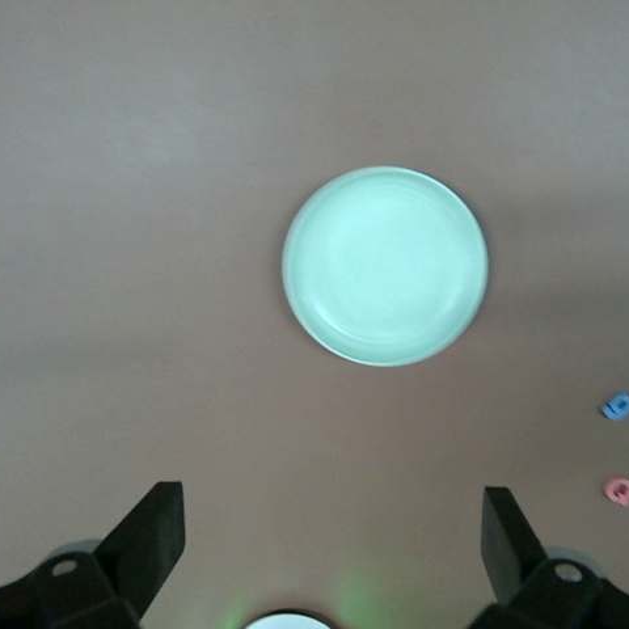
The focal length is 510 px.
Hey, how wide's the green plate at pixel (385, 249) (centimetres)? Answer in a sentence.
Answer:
Measured across, the green plate at pixel (385, 249) comes to 20.1 cm.
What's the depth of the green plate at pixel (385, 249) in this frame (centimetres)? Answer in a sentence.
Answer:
The camera sees the green plate at pixel (385, 249) at a depth of 51.9 cm.
